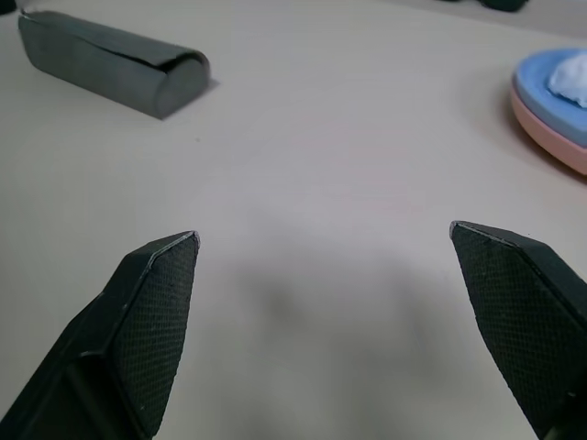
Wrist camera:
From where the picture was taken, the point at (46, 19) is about thirty centimetres away.
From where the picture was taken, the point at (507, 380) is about eight centimetres away.
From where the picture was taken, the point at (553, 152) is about twenty-four centimetres away.
